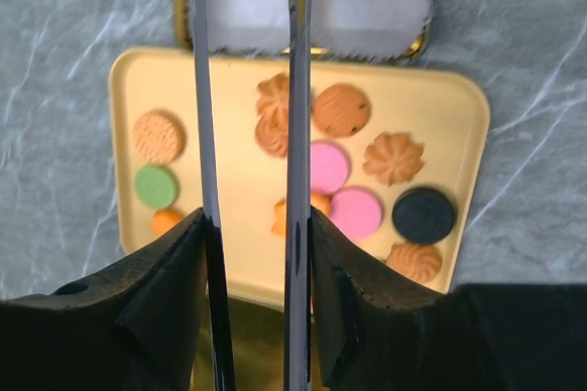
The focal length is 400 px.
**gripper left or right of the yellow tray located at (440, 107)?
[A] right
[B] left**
B

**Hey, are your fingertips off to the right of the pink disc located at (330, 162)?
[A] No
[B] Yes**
A

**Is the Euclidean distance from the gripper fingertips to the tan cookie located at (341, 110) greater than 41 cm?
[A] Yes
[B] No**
B

